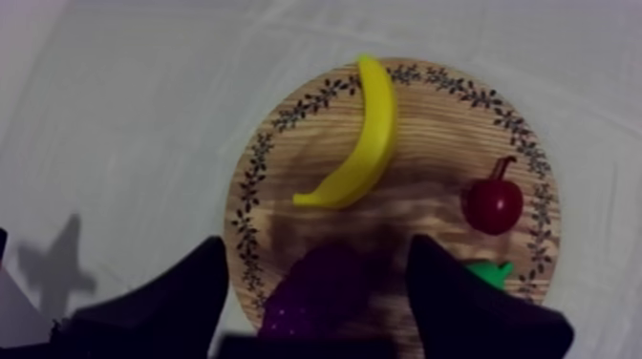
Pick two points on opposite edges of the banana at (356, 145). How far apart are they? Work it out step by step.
Real span: about 13.0 cm
Endpoints: (327, 207), (389, 76)
Apparent span = sqrt((389 - 327)^2 + (207 - 76)^2) = 145 px
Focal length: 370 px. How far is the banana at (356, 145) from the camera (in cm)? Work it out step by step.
Distance from the camera = focal length * real span / apparent span = 370 * 13.0 / 145 = 33.2 cm
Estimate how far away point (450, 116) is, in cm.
32.4
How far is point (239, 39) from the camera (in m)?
0.397
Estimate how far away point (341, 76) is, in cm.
35.2
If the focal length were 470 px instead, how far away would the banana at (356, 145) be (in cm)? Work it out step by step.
Distance from the camera = focal length * real span / apparent span = 470 * 13.0 / 145 = 42.1 cm
